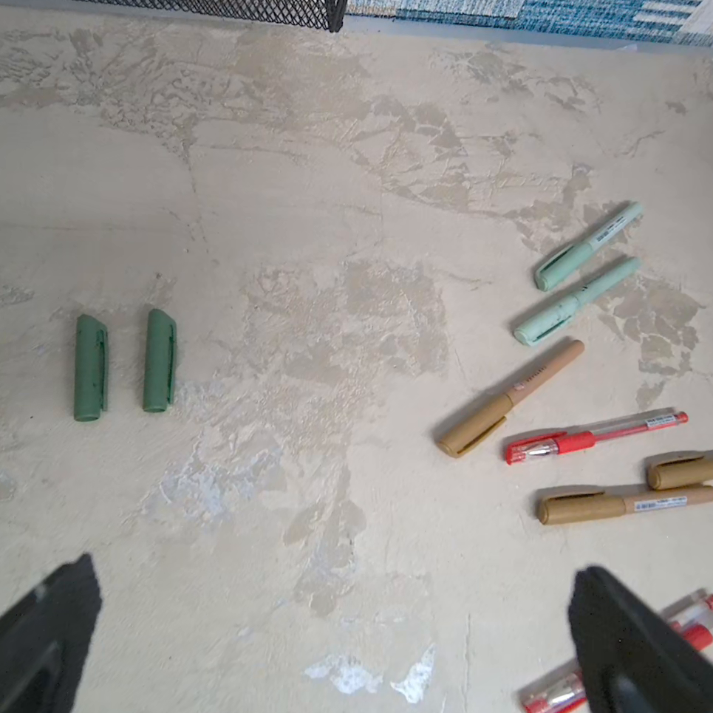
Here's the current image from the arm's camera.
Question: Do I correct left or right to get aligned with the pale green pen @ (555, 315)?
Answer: right

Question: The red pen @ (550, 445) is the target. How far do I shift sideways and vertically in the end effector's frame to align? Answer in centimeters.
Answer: right: 14.6 centimetres / down: 13.1 centimetres

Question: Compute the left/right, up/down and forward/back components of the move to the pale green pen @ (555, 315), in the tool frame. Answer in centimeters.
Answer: right: 16.7 centimetres / down: 7.7 centimetres / forward: 26.0 centimetres

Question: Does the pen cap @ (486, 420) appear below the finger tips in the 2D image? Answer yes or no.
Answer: no

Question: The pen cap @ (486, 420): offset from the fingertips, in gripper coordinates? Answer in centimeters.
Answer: right: 10.3 centimetres / down: 11.5 centimetres / forward: 19.4 centimetres

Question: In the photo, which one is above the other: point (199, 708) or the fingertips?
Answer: the fingertips

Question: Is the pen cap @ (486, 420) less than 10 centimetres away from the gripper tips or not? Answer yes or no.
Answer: no

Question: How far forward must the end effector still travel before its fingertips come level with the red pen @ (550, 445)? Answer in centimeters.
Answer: 19.1 centimetres

